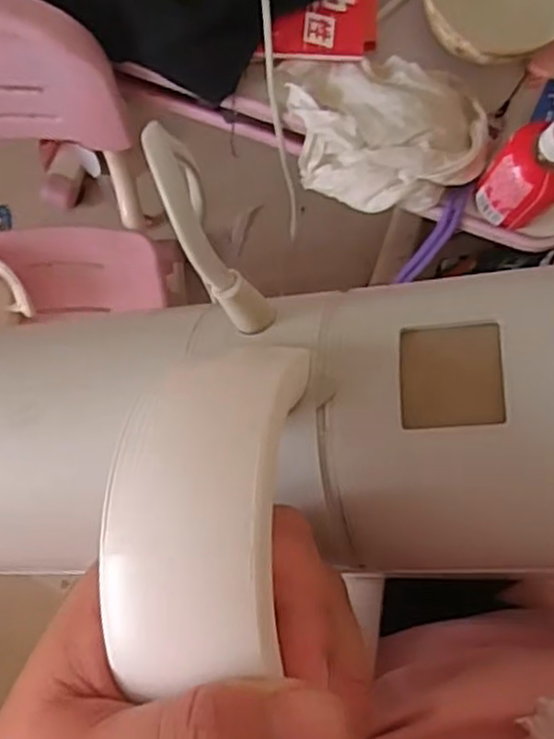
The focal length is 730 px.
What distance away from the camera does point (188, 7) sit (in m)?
0.647

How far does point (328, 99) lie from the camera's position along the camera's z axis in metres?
0.691

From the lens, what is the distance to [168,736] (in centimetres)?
13.4

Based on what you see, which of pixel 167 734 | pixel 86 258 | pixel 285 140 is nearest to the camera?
pixel 167 734

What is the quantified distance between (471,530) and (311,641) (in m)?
0.059

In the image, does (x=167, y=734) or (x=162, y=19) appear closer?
(x=167, y=734)

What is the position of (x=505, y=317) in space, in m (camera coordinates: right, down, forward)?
(0.059, -0.013, 0.187)

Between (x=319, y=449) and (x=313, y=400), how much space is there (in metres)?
0.013

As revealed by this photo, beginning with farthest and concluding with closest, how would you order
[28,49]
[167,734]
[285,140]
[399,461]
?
[285,140] > [28,49] > [399,461] > [167,734]

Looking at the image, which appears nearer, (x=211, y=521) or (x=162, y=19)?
(x=211, y=521)

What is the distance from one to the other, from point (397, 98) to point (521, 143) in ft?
0.384

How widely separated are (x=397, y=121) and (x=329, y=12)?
4.83 inches

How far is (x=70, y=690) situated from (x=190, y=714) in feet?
0.108

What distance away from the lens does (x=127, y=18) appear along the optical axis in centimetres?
66.1

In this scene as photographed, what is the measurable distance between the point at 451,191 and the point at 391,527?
0.544 metres

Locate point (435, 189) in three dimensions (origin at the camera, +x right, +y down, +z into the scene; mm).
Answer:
(145, -164, 670)

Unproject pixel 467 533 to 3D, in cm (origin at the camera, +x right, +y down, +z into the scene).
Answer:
(5.1, 4.4, 19.5)

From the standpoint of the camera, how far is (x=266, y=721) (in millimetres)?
137

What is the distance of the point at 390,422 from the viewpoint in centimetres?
18.8

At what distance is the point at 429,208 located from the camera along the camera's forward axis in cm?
68.8

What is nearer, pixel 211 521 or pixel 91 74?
pixel 211 521

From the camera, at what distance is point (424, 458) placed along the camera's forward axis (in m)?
0.187

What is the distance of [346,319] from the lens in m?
0.203
